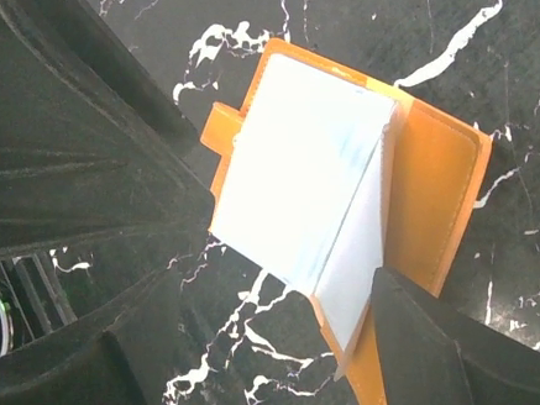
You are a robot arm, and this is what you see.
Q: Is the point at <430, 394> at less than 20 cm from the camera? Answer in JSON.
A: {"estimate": true}
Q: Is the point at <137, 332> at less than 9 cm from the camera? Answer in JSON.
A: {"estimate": false}
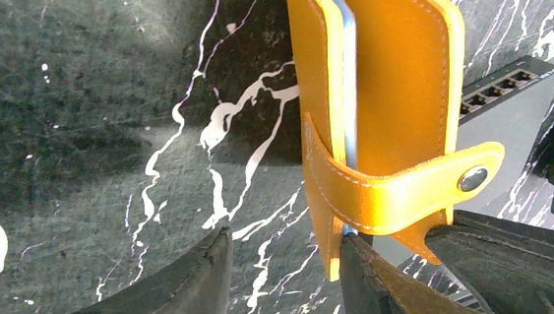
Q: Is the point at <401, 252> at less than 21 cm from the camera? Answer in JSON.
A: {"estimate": false}
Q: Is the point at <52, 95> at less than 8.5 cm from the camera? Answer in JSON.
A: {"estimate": false}
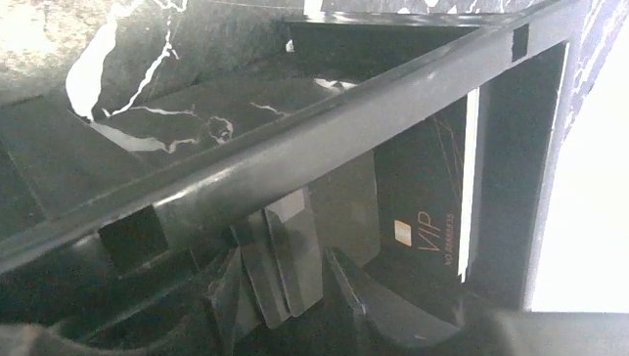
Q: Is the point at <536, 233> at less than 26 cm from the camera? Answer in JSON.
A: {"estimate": true}
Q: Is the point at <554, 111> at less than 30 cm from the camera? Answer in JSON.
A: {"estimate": true}
